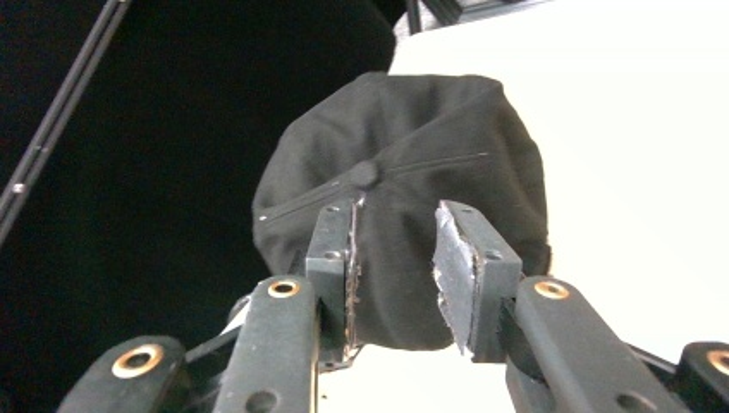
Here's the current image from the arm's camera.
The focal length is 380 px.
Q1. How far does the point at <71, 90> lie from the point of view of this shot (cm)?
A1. 90.4 centimeters

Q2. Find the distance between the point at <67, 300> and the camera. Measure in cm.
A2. 110.4 centimeters

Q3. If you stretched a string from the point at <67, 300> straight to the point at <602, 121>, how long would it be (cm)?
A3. 138.8 centimeters

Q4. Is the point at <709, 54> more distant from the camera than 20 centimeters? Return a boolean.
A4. true

